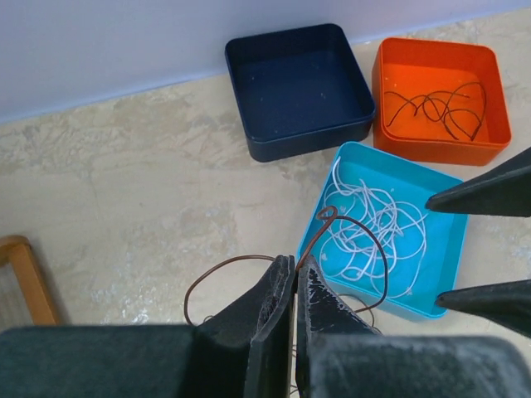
Width-wise, the orange tray at pixel (421, 66) comes in at 7.8 inches.
The real-world distance between the orange tray at pixel (421, 66) and the blue tray at pixel (304, 99) is approximately 8.4 inches.
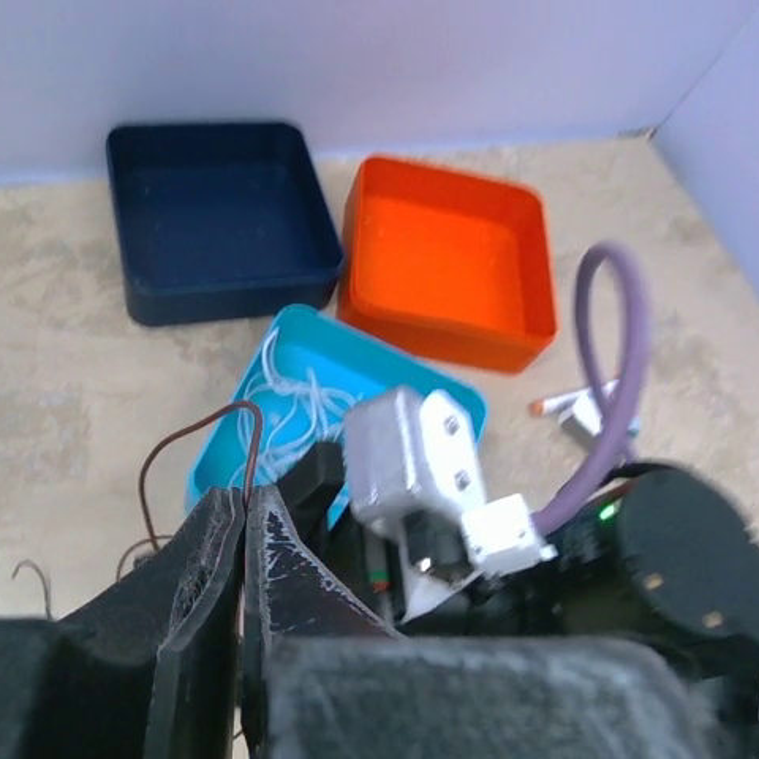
Width-wise, the blue tray at pixel (228, 236) comes in at 7.6 inches.
